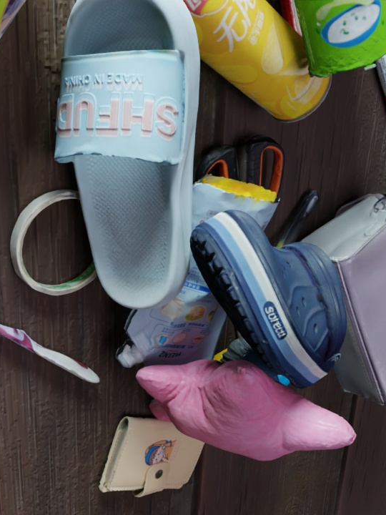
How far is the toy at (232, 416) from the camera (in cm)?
58.0
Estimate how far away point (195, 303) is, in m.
0.551
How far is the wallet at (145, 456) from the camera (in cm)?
67.3
